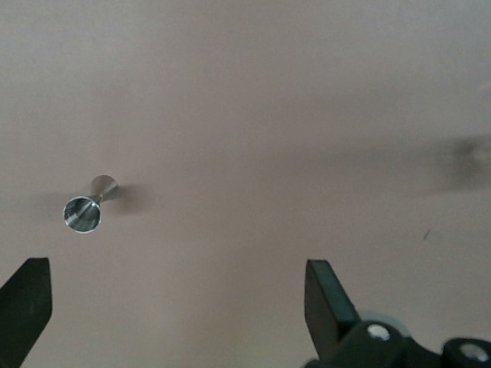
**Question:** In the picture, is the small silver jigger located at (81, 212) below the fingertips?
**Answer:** No.

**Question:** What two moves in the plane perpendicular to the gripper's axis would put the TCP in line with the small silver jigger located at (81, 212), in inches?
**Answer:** Go 5.9 in left and 3.5 in down.

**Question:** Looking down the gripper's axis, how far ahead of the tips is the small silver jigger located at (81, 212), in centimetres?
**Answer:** Roughly 38.8 cm.

